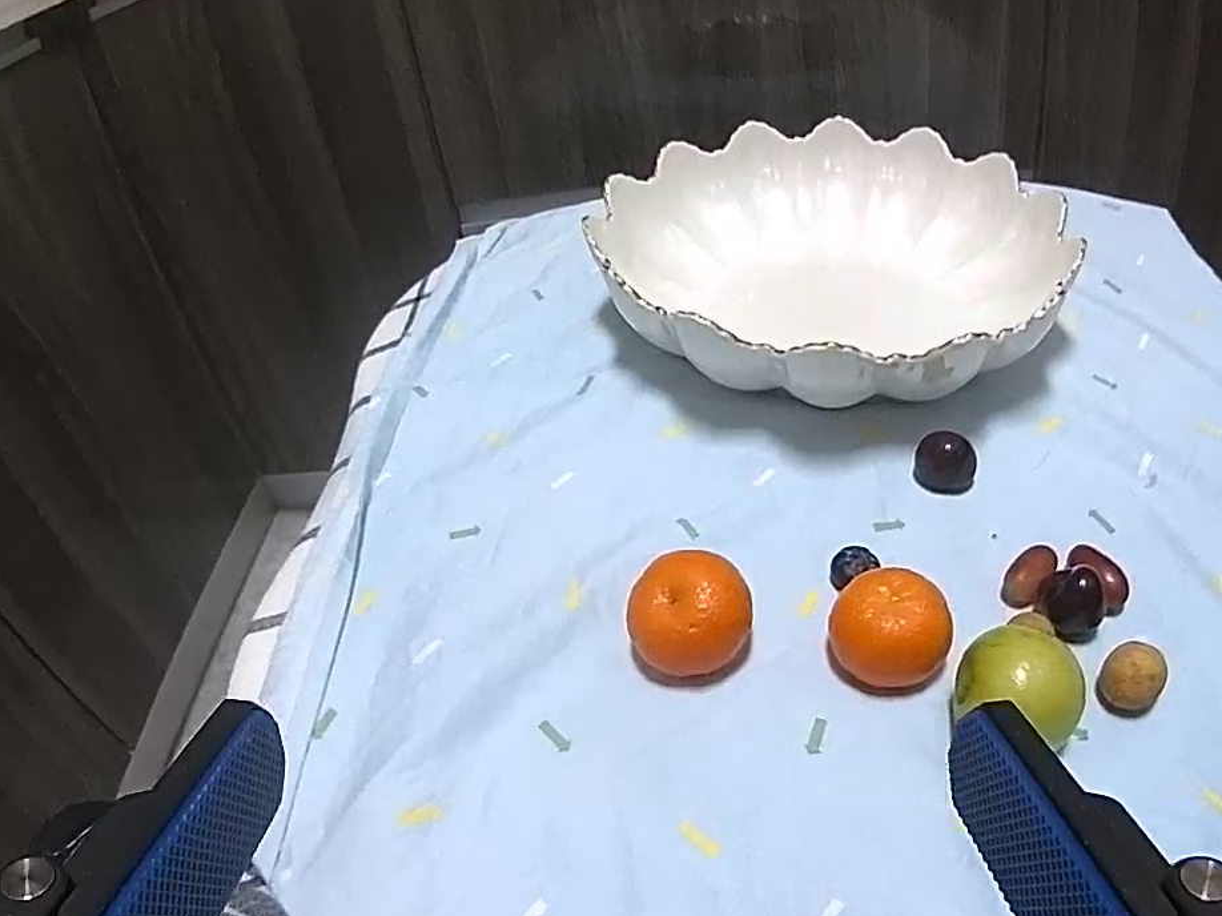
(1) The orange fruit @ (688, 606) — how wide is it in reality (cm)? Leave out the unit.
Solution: 4.5
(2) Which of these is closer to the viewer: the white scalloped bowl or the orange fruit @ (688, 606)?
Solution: orange fruit
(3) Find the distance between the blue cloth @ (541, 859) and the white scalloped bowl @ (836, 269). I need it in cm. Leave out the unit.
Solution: 39.7
